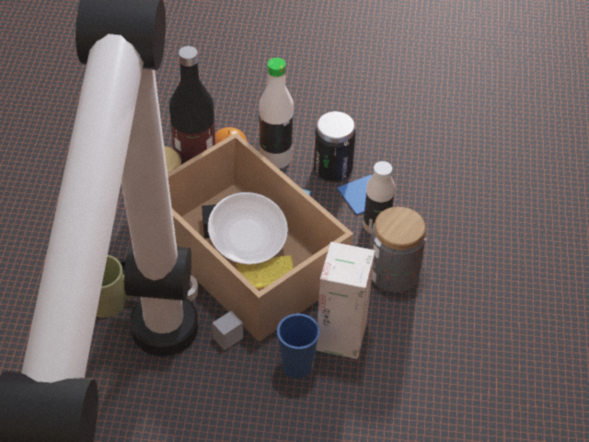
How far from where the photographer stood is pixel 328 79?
7.581 feet

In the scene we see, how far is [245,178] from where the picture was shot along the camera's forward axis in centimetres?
208.7

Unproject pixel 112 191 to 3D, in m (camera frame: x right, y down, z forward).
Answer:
(-0.197, -0.031, 1.268)

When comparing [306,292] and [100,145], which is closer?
[100,145]

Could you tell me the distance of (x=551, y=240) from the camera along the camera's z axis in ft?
6.739

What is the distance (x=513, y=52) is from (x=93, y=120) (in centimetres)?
129.3

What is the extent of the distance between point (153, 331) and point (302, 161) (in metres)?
0.477

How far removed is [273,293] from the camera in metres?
1.837

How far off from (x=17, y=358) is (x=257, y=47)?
2.758ft

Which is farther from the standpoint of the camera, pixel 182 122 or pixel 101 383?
pixel 182 122

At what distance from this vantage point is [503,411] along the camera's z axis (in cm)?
182.8

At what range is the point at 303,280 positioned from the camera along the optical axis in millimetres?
1879

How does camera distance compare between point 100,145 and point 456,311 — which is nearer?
point 100,145

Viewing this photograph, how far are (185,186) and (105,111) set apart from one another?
2.403 feet

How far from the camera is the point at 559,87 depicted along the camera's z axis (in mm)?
2310

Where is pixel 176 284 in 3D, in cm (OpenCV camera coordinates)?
(-17.8, 9.5, 175.7)

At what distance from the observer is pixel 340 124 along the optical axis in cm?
206.8
